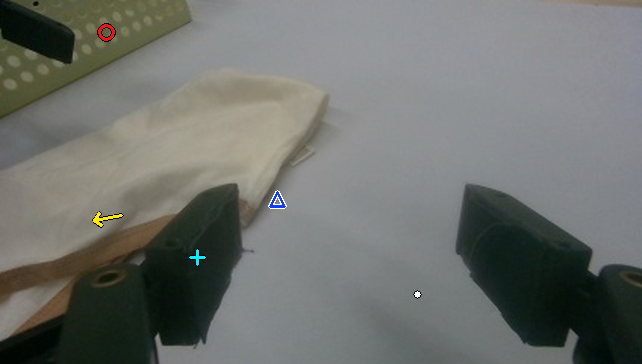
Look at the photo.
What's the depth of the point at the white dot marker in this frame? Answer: 5.6 inches
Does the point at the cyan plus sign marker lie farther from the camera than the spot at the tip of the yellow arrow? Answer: no
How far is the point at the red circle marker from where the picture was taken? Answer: 13.7 inches
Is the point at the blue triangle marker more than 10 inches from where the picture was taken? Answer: no
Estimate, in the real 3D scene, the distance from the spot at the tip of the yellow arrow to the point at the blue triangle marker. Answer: 3.8 inches
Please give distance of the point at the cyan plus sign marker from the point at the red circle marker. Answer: 15.3 inches
